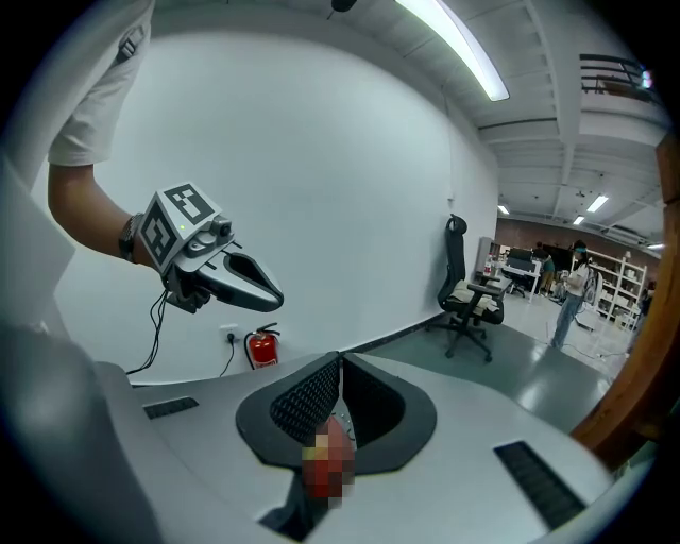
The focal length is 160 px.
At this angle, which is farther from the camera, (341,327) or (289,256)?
(341,327)

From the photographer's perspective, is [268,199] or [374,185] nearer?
[268,199]

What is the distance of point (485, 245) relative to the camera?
1777 millimetres

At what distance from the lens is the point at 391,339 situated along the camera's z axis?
52.75 inches

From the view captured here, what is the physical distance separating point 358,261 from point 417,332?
1088 millimetres

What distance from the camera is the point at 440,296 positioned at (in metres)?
1.30

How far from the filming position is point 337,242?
0.86 meters

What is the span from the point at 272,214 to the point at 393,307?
106.4 centimetres

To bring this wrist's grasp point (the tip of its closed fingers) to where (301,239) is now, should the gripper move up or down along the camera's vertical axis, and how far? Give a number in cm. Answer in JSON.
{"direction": "up", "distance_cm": 22.2}

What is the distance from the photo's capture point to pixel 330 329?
100.0 centimetres

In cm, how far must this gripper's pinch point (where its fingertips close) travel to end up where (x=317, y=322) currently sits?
87.5

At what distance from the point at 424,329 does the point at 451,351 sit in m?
0.42

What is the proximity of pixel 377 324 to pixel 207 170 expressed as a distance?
1382 mm

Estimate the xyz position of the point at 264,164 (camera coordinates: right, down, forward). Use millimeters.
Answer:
(-349, -491, 596)

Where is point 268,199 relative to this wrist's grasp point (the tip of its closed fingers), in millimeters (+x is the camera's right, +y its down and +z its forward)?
(-326, -390, 544)

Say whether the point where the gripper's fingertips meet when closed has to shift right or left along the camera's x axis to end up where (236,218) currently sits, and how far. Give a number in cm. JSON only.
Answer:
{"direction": "left", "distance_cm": 45.5}

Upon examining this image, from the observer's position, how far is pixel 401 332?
1.38 metres

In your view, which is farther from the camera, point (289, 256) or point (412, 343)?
point (412, 343)

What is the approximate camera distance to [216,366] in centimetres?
69.3

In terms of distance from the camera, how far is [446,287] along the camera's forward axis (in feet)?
4.16

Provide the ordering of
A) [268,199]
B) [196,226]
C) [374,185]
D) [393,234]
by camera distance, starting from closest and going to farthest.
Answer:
[196,226]
[268,199]
[374,185]
[393,234]

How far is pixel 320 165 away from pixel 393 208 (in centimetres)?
53.5

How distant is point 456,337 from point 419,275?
0.68 metres

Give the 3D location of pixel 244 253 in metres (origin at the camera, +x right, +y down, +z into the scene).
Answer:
(-0.138, -0.029, 0.208)

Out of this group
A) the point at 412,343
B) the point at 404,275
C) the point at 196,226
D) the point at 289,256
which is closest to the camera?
the point at 196,226

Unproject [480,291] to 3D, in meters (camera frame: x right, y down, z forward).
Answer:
(0.977, 0.126, 0.918)

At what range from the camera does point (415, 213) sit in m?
1.08
